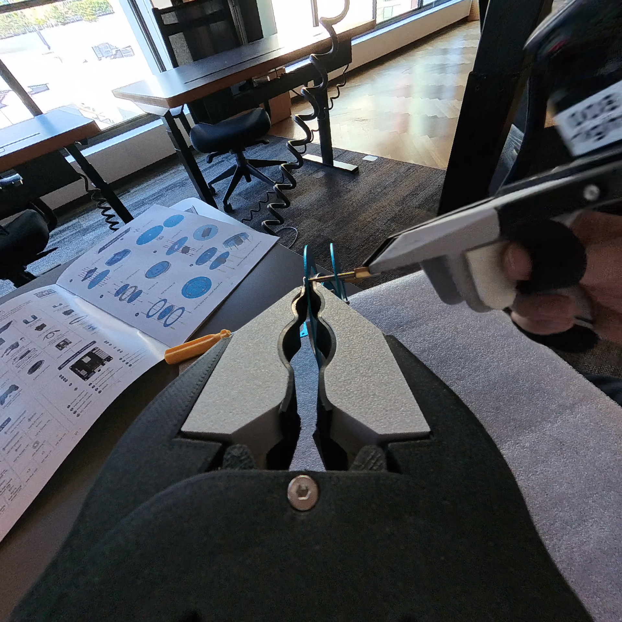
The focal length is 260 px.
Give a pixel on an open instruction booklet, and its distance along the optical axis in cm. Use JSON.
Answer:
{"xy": [134, 286], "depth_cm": 35.9}

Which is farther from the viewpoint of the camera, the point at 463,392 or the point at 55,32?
the point at 55,32

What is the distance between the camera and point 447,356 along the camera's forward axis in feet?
0.74

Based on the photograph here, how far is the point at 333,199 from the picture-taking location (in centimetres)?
178.1

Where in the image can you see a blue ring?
(311, 323)

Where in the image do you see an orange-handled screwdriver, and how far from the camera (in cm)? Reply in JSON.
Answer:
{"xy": [195, 346], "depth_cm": 26.7}

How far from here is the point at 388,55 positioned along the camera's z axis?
13.445 feet

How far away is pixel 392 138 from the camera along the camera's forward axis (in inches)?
87.94

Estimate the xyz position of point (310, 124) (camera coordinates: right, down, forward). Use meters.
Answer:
(-0.005, -2.001, 2.796)

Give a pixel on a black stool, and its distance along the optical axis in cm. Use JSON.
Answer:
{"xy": [232, 134], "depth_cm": 161.7}

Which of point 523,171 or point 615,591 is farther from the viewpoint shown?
point 523,171

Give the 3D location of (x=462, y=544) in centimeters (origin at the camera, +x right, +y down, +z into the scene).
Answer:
(2.5, 3.9, 4.4)

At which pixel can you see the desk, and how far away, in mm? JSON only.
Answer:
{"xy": [256, 269], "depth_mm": 351}

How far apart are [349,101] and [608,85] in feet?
12.30

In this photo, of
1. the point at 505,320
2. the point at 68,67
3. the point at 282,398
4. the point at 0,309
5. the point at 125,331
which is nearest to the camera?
the point at 282,398

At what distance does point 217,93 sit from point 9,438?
131.5cm

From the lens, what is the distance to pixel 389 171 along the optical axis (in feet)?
6.18

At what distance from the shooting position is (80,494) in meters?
0.21

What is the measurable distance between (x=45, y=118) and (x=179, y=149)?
51.6cm

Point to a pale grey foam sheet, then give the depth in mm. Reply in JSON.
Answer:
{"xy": [471, 387], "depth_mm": 206}

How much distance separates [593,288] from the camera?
14.1cm

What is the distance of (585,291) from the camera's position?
14.6 cm

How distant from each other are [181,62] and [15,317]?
83.09 inches
